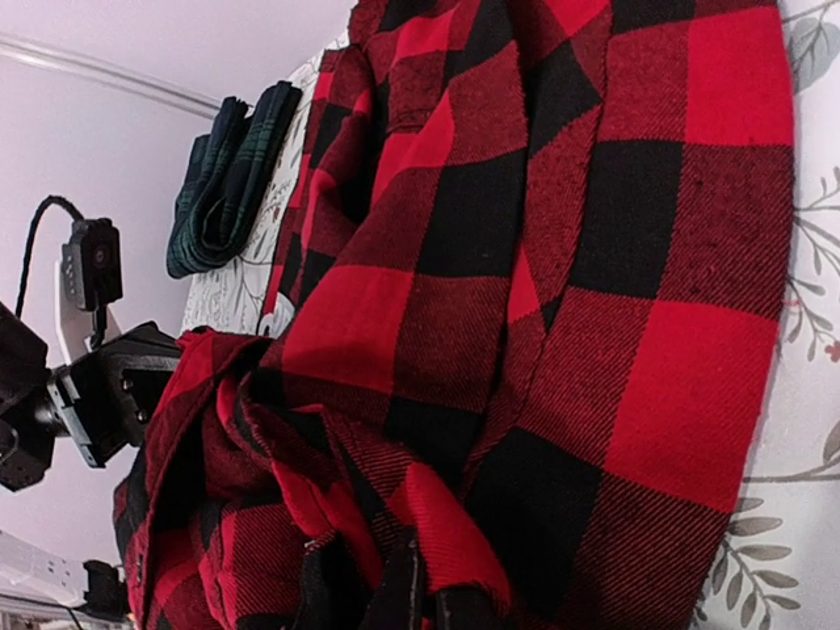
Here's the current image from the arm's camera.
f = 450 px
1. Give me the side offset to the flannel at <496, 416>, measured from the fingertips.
17 mm right
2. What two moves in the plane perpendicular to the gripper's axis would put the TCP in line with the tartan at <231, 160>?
197 mm left, 52 mm up
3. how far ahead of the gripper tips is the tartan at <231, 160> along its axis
383 mm
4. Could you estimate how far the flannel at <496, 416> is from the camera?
109 mm
